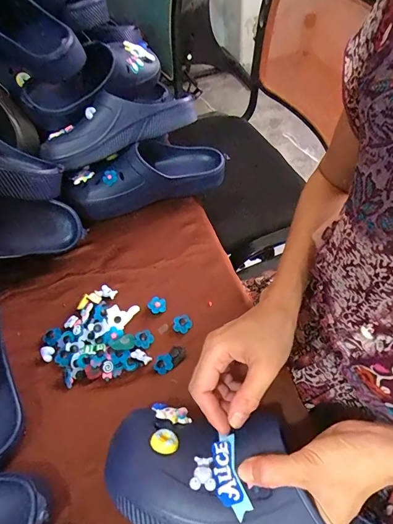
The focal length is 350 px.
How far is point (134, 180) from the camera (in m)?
0.548
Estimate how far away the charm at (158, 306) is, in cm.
48.8
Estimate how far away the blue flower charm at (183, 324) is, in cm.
46.8
